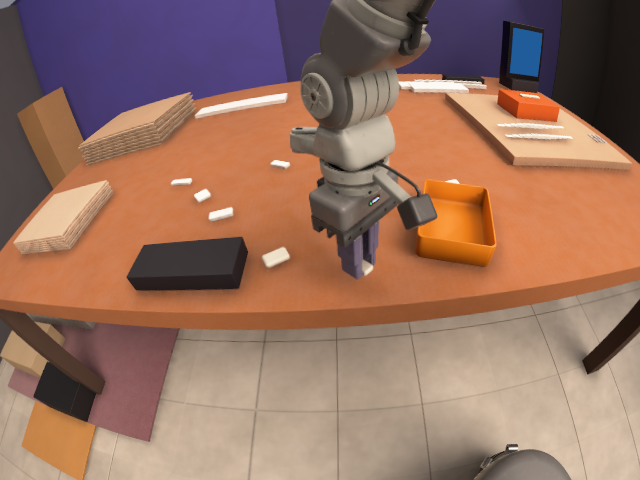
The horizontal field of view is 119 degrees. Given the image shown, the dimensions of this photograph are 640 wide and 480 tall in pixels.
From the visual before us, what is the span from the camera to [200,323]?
44.3 cm

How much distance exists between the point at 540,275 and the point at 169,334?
1351 millimetres

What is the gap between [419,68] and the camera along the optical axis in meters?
1.55

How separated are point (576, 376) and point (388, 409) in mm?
783

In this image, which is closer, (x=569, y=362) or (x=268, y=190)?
(x=268, y=190)

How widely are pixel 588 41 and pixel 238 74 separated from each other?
7.803 feet

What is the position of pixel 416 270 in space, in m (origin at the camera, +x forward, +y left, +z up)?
(0.435, -0.142, -0.045)

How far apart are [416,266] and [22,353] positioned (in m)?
1.85

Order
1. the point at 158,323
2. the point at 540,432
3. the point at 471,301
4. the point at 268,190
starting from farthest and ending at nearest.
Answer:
1. the point at 540,432
2. the point at 268,190
3. the point at 158,323
4. the point at 471,301

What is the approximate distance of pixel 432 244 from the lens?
0.42 metres

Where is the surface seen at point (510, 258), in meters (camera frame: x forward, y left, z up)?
(0.425, -0.304, -0.030)

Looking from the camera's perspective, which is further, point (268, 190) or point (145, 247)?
point (268, 190)

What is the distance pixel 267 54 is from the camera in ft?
4.95

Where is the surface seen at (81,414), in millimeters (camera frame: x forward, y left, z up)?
(858, 992, -726)

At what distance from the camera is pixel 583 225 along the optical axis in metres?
0.45

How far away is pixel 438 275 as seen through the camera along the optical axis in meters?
0.42

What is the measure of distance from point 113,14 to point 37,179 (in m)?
1.28

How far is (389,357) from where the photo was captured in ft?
3.49

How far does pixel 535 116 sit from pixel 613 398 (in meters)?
1.13

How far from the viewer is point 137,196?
71.8 cm

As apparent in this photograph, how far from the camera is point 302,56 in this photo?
1535mm

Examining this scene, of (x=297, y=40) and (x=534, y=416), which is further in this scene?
(x=297, y=40)

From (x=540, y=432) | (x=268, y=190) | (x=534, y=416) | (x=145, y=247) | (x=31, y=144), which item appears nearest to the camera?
(x=145, y=247)
